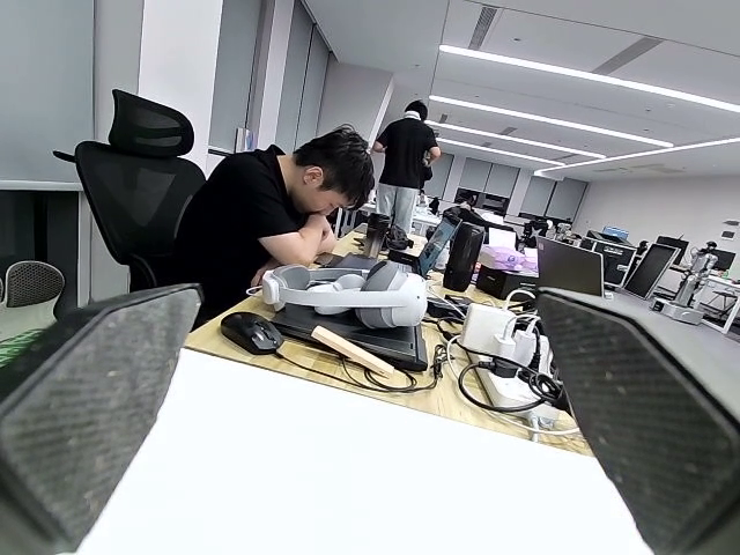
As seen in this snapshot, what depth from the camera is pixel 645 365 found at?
0.06 metres

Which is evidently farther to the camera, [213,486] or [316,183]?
[316,183]

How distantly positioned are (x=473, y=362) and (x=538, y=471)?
9.24 inches

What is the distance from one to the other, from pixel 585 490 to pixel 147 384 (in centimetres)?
45.1

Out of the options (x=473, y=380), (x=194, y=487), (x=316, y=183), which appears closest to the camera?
(x=194, y=487)

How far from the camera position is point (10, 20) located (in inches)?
35.53

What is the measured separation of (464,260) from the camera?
3.672 feet

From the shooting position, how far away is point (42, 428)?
0.155 feet

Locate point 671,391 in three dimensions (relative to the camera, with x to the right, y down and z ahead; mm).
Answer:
(46, 16, 53)

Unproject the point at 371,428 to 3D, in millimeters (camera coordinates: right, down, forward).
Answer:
(4, 162, 395)

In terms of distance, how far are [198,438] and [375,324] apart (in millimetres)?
320

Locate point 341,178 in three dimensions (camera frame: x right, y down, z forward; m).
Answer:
(-0.068, -0.279, 0.914)

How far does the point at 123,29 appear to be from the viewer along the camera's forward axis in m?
1.15

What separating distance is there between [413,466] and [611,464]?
1.063 ft

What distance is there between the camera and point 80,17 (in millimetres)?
1094

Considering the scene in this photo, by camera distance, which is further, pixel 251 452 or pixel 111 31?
pixel 111 31

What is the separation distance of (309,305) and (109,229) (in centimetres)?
69.2

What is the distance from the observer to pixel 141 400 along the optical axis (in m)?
0.07

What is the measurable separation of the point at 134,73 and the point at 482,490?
1.53 meters

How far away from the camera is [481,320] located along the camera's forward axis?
1.967 ft

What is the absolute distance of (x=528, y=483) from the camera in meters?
0.36

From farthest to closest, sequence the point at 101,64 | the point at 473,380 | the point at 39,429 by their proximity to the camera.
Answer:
1. the point at 101,64
2. the point at 473,380
3. the point at 39,429

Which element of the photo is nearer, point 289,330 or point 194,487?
point 194,487
